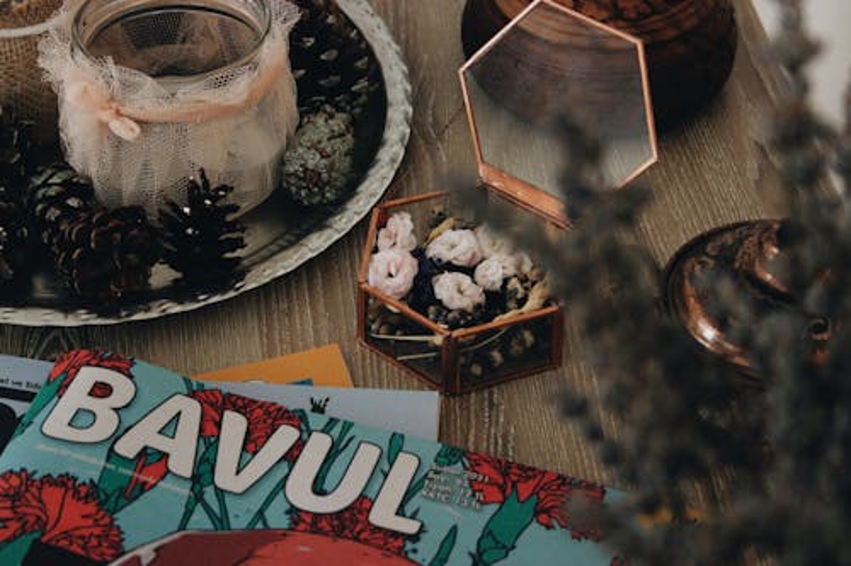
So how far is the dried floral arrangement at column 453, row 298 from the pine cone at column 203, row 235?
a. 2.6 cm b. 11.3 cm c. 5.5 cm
b. 11.3 cm
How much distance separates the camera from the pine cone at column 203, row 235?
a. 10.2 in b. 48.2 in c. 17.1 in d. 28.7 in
d. 28.7 in
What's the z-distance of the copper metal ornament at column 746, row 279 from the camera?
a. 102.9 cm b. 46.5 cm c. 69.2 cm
c. 69.2 cm
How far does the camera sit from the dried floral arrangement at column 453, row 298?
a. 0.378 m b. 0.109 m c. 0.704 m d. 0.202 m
c. 0.704 m
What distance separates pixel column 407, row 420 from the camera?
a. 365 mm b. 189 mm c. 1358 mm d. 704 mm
d. 704 mm
